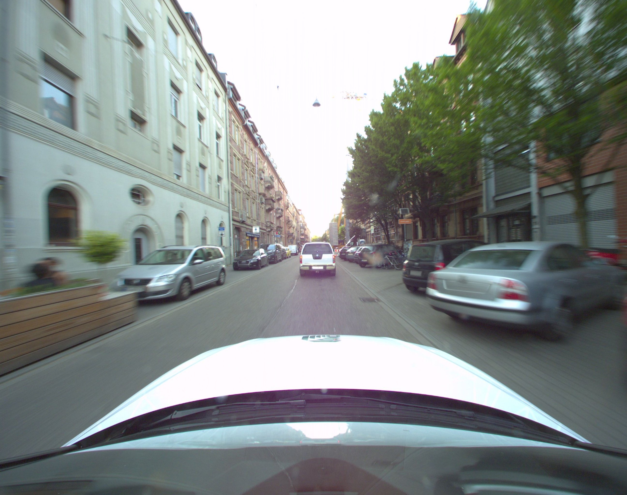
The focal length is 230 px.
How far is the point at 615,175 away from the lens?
941cm

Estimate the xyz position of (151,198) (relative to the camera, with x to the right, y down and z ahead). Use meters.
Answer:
(-8.13, -2.32, 11.47)

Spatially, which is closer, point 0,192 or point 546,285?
point 546,285

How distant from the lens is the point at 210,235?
17.5 meters

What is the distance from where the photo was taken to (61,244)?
24.9ft

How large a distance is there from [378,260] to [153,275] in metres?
12.2

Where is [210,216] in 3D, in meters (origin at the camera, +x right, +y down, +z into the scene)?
(-8.02, -2.17, 17.50)

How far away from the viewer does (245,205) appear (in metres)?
26.4

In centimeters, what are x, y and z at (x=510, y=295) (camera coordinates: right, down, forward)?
(270, 69, 329)

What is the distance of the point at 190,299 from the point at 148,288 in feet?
3.56

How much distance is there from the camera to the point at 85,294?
390cm

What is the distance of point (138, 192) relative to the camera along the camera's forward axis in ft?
37.2

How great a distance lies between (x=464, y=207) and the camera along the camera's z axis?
62.9 ft

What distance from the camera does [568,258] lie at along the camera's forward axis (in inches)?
159

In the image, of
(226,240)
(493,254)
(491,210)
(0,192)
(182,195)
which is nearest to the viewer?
(493,254)

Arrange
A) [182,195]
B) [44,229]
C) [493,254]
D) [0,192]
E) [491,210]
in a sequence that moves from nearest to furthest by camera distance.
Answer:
[493,254] → [0,192] → [44,229] → [182,195] → [491,210]

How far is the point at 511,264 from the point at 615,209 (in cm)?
1078

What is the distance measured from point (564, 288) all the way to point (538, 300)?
27.5 inches

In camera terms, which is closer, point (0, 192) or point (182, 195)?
point (0, 192)

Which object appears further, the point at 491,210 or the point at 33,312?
the point at 491,210

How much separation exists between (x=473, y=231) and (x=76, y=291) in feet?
81.8

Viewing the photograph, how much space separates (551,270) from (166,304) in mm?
8221

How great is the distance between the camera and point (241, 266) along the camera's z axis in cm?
1538
